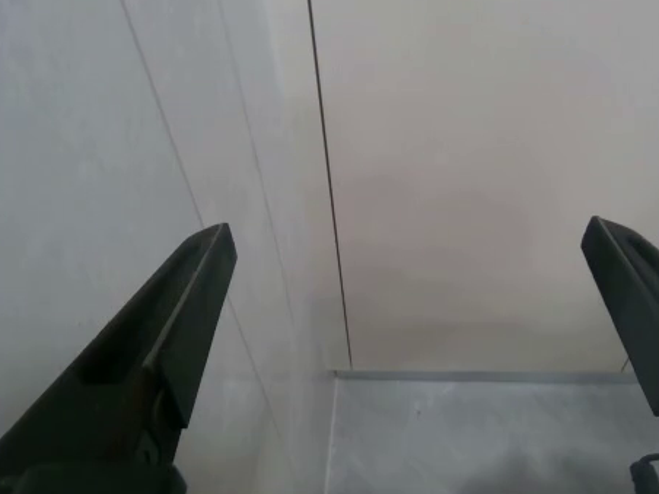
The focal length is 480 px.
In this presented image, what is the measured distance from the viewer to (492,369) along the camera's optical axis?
0.657 meters

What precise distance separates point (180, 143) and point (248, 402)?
0.582 ft

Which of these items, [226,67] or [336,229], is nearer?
[226,67]

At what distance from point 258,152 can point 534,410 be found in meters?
0.589

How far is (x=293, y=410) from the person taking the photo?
0.441 meters

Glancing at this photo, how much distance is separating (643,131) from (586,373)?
18.29 inches

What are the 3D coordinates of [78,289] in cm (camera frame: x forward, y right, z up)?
(14.9, -7.4, -1.3)

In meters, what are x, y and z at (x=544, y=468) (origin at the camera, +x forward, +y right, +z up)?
(0.623, 0.297, -0.307)

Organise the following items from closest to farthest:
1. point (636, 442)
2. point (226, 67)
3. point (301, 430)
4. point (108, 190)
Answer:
point (108, 190) → point (226, 67) → point (301, 430) → point (636, 442)

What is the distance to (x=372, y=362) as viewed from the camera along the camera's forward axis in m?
0.666

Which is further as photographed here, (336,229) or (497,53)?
(336,229)

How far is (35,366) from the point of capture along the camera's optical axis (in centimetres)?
13.4

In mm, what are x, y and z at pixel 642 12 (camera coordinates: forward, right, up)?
(325, 226, 170)

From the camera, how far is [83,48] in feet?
0.486

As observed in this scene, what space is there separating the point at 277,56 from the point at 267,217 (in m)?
0.122

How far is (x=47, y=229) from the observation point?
0.452 feet

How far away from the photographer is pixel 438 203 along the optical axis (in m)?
0.455

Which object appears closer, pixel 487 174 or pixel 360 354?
pixel 487 174

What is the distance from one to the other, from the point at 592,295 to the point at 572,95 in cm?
27.2

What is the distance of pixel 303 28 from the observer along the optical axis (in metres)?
0.349

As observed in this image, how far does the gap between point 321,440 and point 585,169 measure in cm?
44.2

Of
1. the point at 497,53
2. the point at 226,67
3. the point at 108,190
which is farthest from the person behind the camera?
the point at 497,53

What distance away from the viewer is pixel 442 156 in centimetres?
41.9
